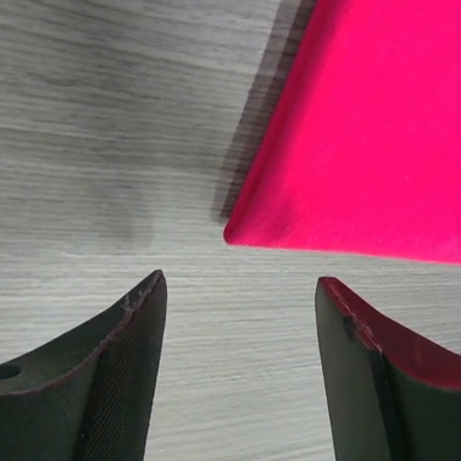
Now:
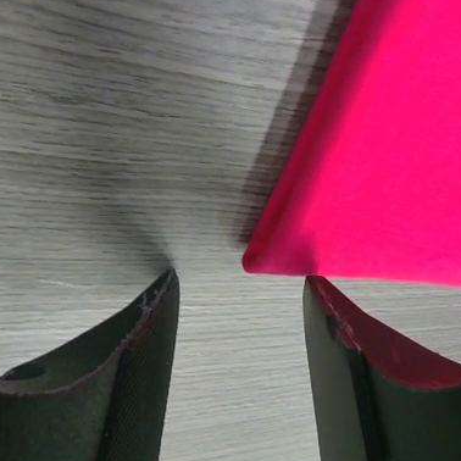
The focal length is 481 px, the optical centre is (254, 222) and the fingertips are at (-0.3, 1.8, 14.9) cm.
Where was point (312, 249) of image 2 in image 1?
[288, 225]
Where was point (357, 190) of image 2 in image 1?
[326, 167]
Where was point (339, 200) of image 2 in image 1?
[310, 179]
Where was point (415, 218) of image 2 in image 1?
[382, 195]
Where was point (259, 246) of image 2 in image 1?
[239, 221]
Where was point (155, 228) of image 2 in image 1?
[143, 202]
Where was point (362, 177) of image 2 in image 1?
[330, 154]
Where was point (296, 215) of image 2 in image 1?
[272, 193]
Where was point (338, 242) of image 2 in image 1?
[311, 218]
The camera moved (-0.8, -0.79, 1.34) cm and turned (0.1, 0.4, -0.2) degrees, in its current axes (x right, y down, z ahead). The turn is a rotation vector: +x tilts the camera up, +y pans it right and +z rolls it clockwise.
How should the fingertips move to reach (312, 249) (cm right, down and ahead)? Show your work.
Same point in image 1: (288, 225)
Lens distortion: small
With the camera's turn undone = (288, 225) rotated by (-0.1, -0.4, 0.2) degrees = (285, 226)
Shift in x = 285 − 312 = -27 px
Pixels from centre = 285 − 254 = 31 px
Depth = (focal length × move right − pixels from centre × move ahead) / shift = (481 × (-0.8) − 31 × 1.34) / (-27) = (-384.8 − 41.54) / (-27) = -426.34 / (-27) = 15.8 cm
Right of the camera = (x − centre x) × depth / focal length = (312 − 254) × 15.8 / 481 = 1.9 cm
Down from the camera = (y − centre y) × depth / focal length = (249 − 222) × 15.8 / 481 = 0.9 cm
Offset = (right, down, depth) − fingertips = (1.9, 0.9, 15.8) − (-0.3, 1.8, 14.9) = (2.2, -0.9, 0.9) cm
Would closing now pinch that exact spot? maybe
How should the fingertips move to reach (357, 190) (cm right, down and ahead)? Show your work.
Same point in image 1: (326, 167)
Lens distortion: small
With the camera's turn undone = (326, 167) rotated by (-0.1, -0.4, 0.2) degrees = (323, 168)
Shift in x = 323 − 357 = -34 px
Pixels from centre = 323 − 254 = 69 px
Depth = (focal length × move right − pixels from centre × move ahead) / shift = (481 × (-0.8) − 69 × 1.34) / (-34) = (-384.8 − 92.46) / (-34) = -477.26 / (-34) = 14.0 cm
Right of the camera = (x − centre x) × depth / focal length = (357 − 254) × 14.0 / 481 = 3.0 cm
Down from the camera = (y − centre y) × depth / focal length = (190 − 222) × 14.0 / 481 = -0.9 cm
Offset = (right, down, depth) − fingertips = (3.0, -0.9, 14.0) − (-0.3, 1.8, 14.9) = (3.3, -2.7, -0.9) cm
Would closing now pinch that exact spot? no
